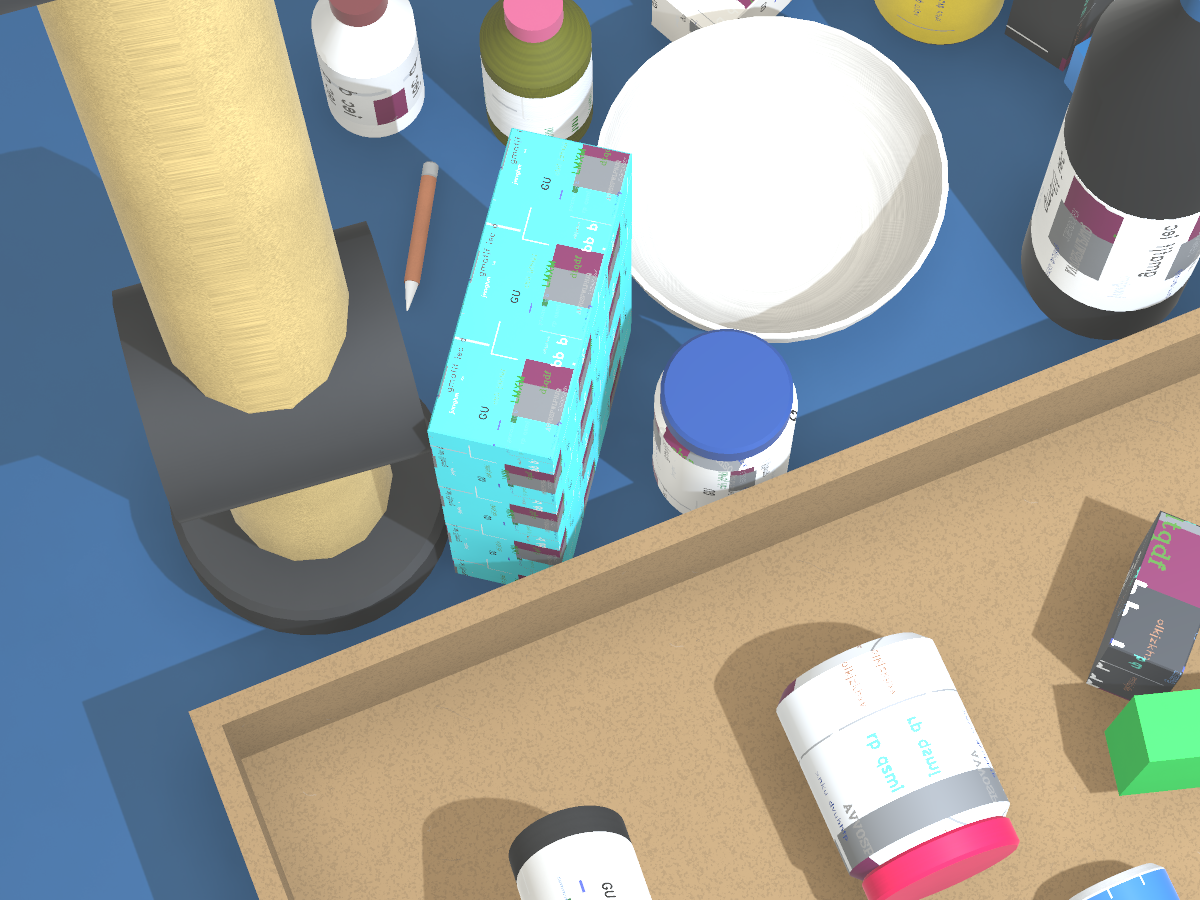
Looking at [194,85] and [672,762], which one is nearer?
[194,85]

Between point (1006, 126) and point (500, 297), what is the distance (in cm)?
39.0

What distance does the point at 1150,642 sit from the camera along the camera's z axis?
4.420ft

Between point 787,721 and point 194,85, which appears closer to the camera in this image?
point 194,85

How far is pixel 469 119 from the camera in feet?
5.004

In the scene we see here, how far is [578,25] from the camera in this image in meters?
1.441

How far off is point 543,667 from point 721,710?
0.092 metres

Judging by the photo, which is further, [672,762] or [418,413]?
[672,762]

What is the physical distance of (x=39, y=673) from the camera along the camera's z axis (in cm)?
142.4

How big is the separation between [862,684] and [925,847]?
82 millimetres

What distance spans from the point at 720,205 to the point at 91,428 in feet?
1.158

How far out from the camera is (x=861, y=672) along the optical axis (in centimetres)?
133.1

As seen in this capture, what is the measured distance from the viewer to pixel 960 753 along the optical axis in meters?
1.326

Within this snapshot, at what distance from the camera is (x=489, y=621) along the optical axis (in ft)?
4.461

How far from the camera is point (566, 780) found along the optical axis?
1.401 meters

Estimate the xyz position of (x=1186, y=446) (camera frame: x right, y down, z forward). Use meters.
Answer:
(0.304, -0.002, 1.456)

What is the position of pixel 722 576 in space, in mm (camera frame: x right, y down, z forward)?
(63, 65, 1435)
